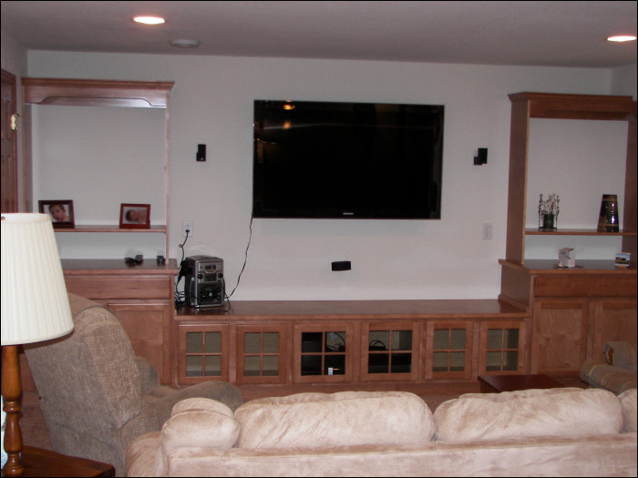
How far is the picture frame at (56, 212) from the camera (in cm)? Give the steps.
Endpoints: (39, 211), (73, 211)
True span ≈ 23.8 cm
Apparent span = 73 − 39 = 34 px
Focal length ≈ 660 px
Depth = focal length × true span ÷ apparent span = 660 × 23.8 ÷ 34 = 462.0 cm
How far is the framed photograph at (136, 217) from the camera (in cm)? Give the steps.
Endpoints: (119, 216), (150, 216)
True span ≈ 21.1 cm
Apparent span = 150 − 119 = 31 px
Depth = focal length × true span ÷ apparent span = 660 × 21.1 ÷ 31 = 449.2 cm
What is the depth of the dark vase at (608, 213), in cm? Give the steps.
Endpoints: (608, 194), (608, 232)
True span ≈ 28.3 cm
Apparent span = 232 − 194 = 38 px
Depth = focal length × true span ÷ apparent span = 660 × 28.3 ÷ 38 = 491.5 cm
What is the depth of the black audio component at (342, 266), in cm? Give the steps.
Endpoints: (331, 266), (351, 265)
True span ≈ 15.0 cm
Apparent span = √((351 − 331)² + (266 − 265)²) = 20 px
Depth = focal length × true span ÷ apparent span = 660 × 15.0 ÷ 20 = 495.0 cm
